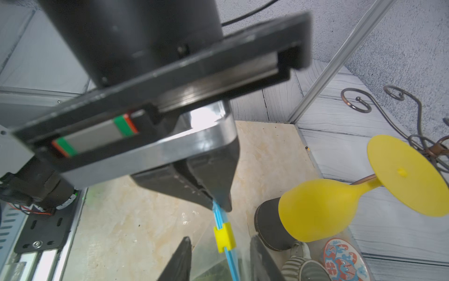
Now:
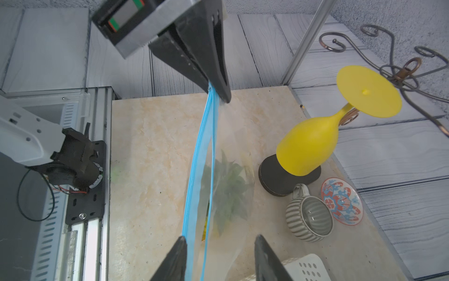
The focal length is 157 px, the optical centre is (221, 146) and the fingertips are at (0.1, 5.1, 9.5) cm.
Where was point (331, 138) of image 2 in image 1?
[349, 210]
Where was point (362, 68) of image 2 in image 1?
[397, 141]
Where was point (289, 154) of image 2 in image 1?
[295, 216]
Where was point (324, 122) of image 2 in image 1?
[345, 193]
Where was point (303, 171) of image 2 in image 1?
[309, 238]
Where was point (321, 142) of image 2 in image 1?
[337, 212]
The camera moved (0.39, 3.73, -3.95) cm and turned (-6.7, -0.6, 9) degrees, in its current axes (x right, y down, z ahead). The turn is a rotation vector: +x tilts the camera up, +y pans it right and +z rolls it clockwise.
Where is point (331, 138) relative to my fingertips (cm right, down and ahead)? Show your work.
Same point in image 1: (349, 210)
Lens distortion: small, but non-square pixels can throw off triangulation
Depth by eye ≈ 23.9 cm
Right of the camera = (x - centre x) × depth / focal length = (331 - 221) × 23.9 / 157 = 16.7 cm
Down from the camera = (y - centre y) × depth / focal length = (138 - 146) × 23.9 / 157 = -1.2 cm
From the fingertips = (right, down, depth) - fingertips = (16.7, -1.2, 23.9) - (0.1, 5.1, 9.5) = (16.6, -6.3, 14.4) cm
Would the fingertips close on that exact spot? no
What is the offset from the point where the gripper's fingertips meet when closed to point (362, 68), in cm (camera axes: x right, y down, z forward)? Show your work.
Same point in image 1: (397, 141)
Lens distortion: small
Without the rotation = (397, 141) rotated by (6.7, 0.6, -9) degrees = (400, 94)
Disparity in x = 400 - 362 = 38 px
Pixels from centre = 400 - 221 = 179 px
Depth = (focal length × move right - pixels from centre × move ahead) / disparity = (157 × 0.39 - 179 × (-3.95)) / 38 = (61.23 - (-707.05)) / 38 = 768.28 / 38 = 20.2 cm
Right of the camera ≈ 18.1 cm
Down from the camera ≈ -9.3 cm
From the fingertips = (right, down, depth) - fingertips = (18.1, -9.3, 20.2) - (0.1, 5.1, 9.5) = (18.0, -14.4, 10.7) cm
Would the fingertips close on that exact spot? no
